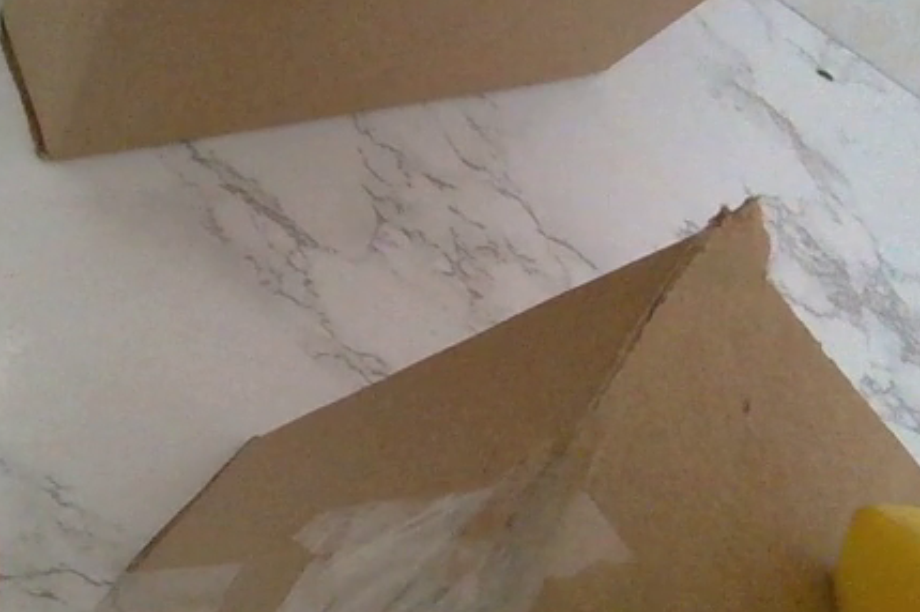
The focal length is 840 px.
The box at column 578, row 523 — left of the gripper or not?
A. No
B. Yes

A

